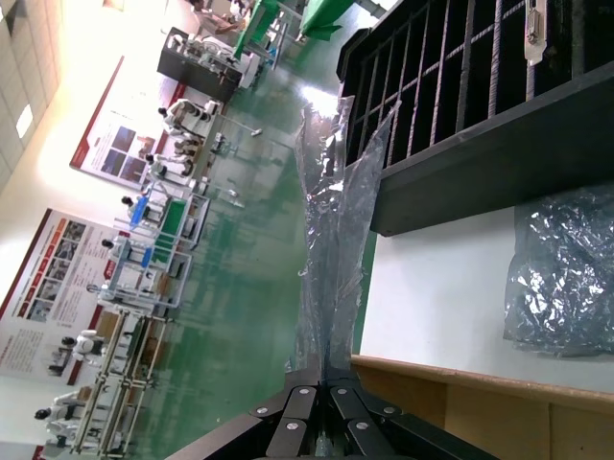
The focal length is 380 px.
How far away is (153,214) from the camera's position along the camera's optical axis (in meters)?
6.258

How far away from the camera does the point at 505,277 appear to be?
0.435 metres

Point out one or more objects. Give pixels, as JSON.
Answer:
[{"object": "bag", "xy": [330, 240]}]

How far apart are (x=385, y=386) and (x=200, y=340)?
14.674 ft

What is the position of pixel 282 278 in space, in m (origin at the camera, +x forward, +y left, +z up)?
(3.025, 0.176, -0.402)

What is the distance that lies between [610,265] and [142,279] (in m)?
6.646

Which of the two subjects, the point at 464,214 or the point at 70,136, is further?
the point at 70,136

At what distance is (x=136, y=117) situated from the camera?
280.15 inches

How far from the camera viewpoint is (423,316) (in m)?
0.526

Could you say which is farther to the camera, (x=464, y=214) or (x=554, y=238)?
(x=464, y=214)

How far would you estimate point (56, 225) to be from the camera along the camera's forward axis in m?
6.427

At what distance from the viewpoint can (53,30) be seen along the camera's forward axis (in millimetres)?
5975

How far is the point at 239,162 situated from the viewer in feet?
19.219

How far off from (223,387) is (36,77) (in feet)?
19.194

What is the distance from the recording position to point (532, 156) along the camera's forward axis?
0.352 m

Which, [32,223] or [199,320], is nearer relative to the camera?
[199,320]

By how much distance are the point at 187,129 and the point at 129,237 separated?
113.76 inches

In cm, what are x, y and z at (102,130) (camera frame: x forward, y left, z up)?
(687.3, 372.2, 179.4)
